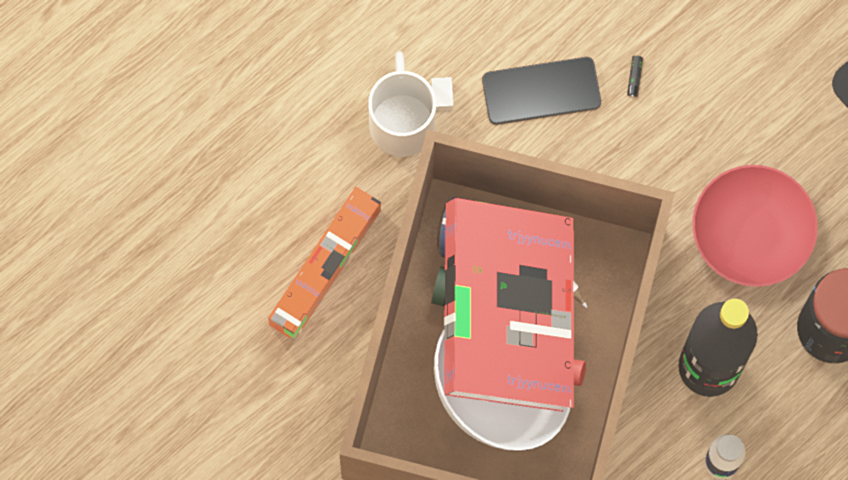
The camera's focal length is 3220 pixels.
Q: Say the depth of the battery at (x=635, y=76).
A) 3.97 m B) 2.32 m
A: A)
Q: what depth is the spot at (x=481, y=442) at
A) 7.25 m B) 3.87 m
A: B)
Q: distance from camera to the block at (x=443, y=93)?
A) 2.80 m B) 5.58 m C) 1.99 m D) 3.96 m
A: D)
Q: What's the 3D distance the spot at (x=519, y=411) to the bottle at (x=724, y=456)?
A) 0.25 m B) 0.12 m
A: A)
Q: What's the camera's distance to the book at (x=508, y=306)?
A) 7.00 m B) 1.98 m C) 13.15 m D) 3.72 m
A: D)
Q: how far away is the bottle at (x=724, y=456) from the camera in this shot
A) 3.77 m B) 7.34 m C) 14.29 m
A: A)
